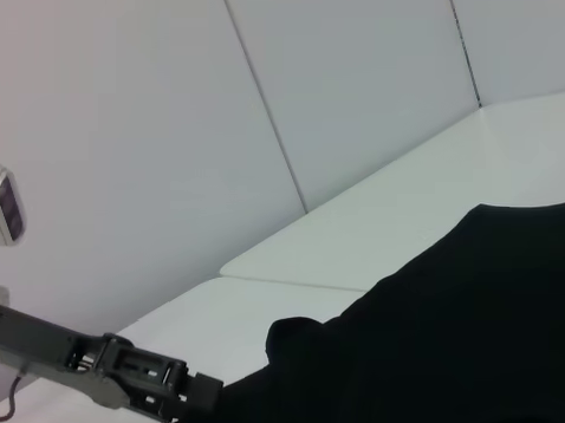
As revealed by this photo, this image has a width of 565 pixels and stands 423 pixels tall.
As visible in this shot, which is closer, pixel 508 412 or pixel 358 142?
pixel 508 412

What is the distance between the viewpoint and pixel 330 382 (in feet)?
1.680

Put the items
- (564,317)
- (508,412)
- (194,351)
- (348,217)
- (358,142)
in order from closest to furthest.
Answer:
(508,412) < (564,317) < (194,351) < (348,217) < (358,142)

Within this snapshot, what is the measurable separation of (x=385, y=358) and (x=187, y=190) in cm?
47.4

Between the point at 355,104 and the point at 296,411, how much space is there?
65.3cm

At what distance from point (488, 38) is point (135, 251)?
2.144ft

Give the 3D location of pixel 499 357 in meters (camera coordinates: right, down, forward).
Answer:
(0.142, 0.095, 0.460)

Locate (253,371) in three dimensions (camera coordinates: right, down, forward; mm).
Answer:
(-24, 133, 593)

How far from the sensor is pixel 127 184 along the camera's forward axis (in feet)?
2.904

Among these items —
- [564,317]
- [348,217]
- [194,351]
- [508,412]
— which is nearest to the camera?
[508,412]

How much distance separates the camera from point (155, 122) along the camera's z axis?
0.902 metres

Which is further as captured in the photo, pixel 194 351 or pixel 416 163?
pixel 416 163

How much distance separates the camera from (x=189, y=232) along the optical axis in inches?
36.52

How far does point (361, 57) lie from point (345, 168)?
0.167 metres

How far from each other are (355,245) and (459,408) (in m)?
0.377

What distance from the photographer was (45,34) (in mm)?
833

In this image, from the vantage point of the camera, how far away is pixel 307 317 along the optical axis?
63.5cm

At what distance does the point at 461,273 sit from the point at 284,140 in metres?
0.451

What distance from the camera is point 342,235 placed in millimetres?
844

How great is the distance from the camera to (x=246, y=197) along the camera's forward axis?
3.183 ft

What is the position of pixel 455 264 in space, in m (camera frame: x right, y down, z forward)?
(0.154, 0.047, 0.627)

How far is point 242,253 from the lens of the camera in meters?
0.938
